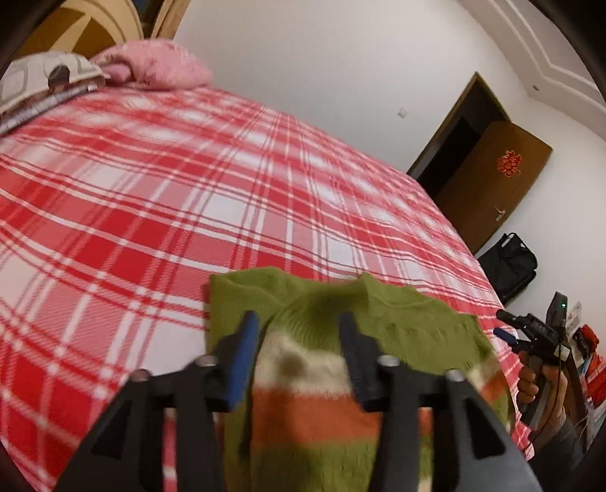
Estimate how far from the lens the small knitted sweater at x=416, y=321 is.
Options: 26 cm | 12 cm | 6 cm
26 cm
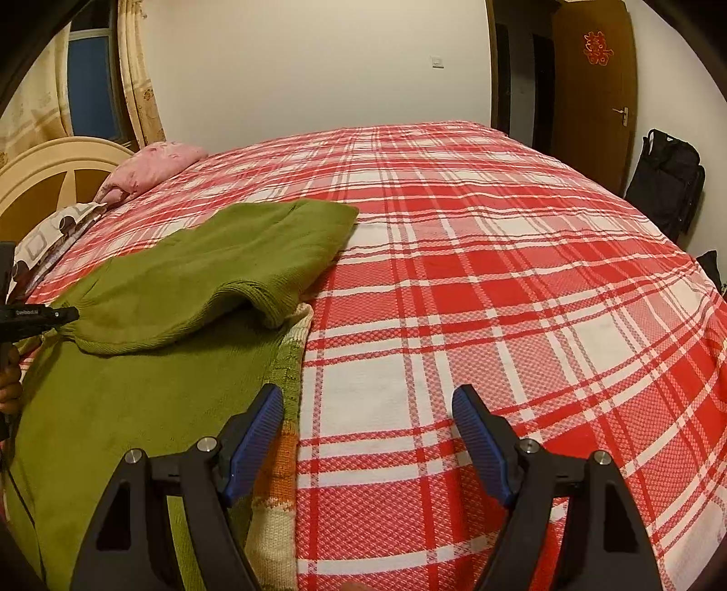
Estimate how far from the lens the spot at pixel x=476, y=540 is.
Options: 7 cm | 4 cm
7 cm
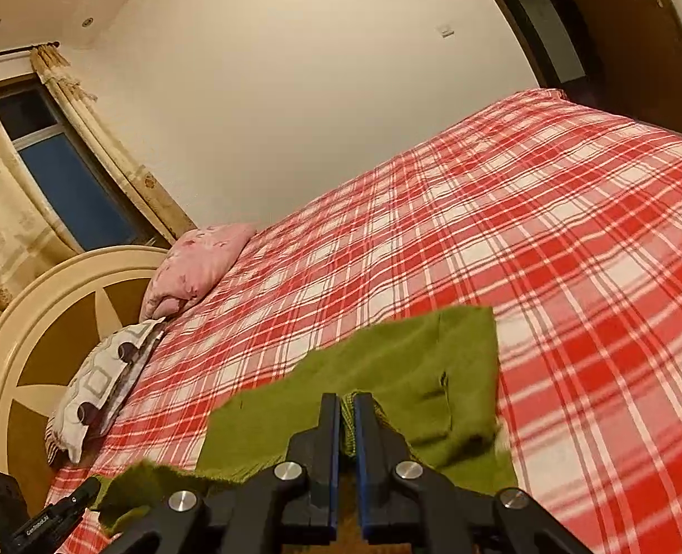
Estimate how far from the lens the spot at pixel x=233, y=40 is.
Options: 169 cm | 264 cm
169 cm
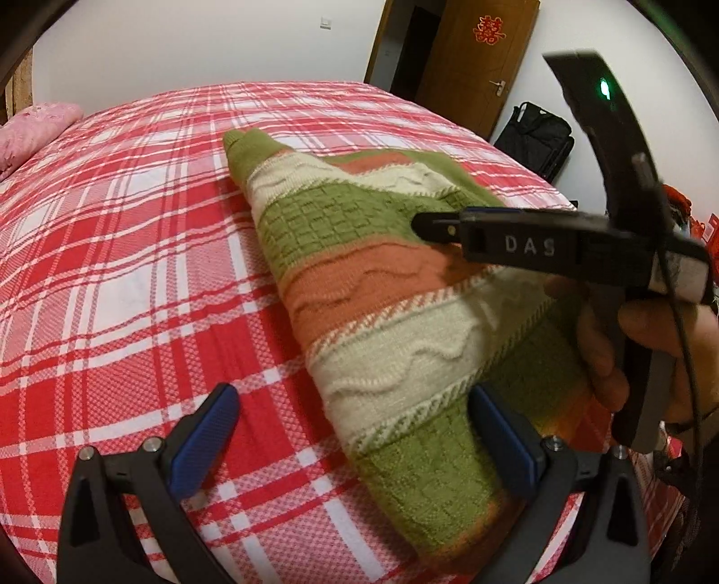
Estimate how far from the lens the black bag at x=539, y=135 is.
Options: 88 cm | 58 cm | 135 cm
135 cm
